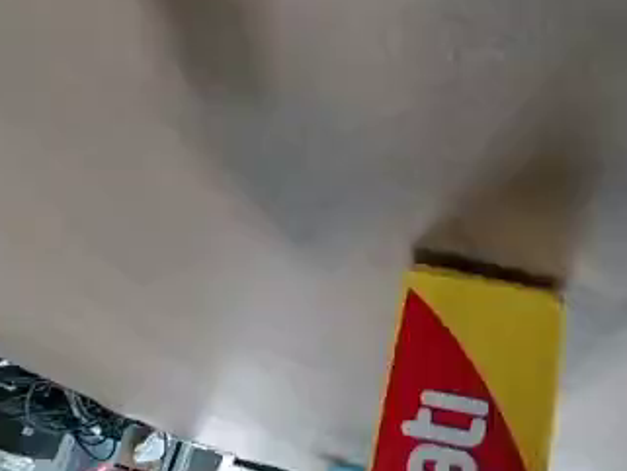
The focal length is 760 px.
From the look of it, the point at 280,0 is 10 centimetres from the camera.
The camera's distance to the point at 485,274 comes out to 17 centimetres.
Measured point to point, the point at 258,382 and the point at 292,186 are 30 centimetres apart.
The estimated depth of the point at 258,382 from the camera is 44 centimetres.
The actual distance between the point at 92,333 and the point at 485,274 is close to 34 centimetres.
The distance separating the point at 280,0 and the point at 577,290 is roughly 10 centimetres.
In this image, the depth of the point at 77,456 is roughly 138 centimetres.
